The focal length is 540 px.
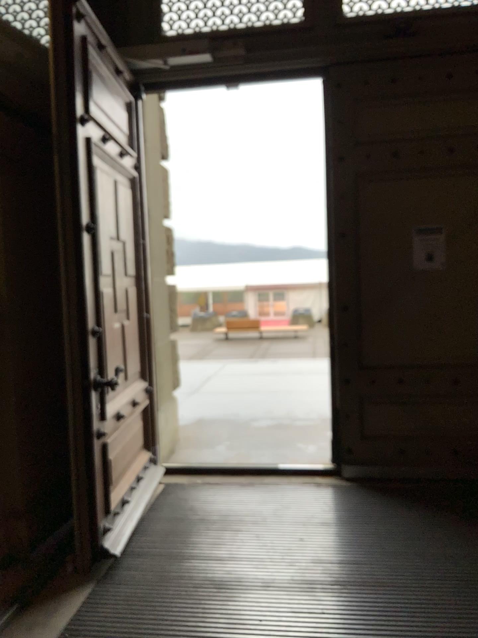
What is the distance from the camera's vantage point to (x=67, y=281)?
2.56m

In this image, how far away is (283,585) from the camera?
8.38 feet

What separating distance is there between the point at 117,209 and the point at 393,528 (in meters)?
2.49

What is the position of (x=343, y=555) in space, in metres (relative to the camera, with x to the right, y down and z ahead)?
(0.54, 1.24, 2.80)

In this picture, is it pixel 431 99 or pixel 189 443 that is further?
pixel 189 443

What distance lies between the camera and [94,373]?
2.75m

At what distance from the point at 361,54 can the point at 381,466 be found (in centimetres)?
286

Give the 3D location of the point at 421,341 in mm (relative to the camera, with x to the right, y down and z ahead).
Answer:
(1264, 170, 3775)

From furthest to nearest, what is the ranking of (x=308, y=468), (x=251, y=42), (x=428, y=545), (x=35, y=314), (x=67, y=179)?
(x=308, y=468), (x=251, y=42), (x=35, y=314), (x=428, y=545), (x=67, y=179)

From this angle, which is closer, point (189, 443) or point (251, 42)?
point (251, 42)

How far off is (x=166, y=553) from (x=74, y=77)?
98.0 inches

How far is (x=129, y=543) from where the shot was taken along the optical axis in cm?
300

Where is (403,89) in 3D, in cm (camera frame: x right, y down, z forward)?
(111, -154, 366)

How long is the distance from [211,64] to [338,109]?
0.93 meters

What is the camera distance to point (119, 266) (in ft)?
11.0

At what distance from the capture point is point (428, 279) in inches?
147

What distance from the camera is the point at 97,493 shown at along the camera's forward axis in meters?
2.73

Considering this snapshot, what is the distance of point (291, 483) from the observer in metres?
3.82

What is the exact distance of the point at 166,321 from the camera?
4.77 meters

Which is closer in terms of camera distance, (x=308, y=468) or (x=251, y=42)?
(x=251, y=42)

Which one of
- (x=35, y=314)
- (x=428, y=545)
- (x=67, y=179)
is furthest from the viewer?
(x=35, y=314)

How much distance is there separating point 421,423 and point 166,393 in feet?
7.01

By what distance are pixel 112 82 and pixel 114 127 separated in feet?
0.91
